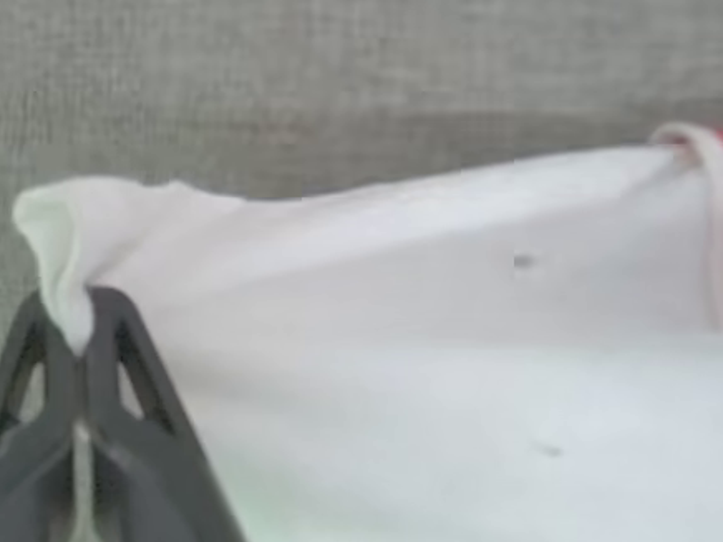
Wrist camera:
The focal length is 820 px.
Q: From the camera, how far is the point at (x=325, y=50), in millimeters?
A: 168 millimeters.
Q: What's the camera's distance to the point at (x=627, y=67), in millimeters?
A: 183 millimeters.
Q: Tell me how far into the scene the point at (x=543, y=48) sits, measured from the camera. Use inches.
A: 7.1 inches.
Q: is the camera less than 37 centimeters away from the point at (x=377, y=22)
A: Yes.
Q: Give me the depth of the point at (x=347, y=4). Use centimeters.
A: 16.8 centimeters.
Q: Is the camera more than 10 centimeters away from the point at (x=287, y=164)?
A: Yes.
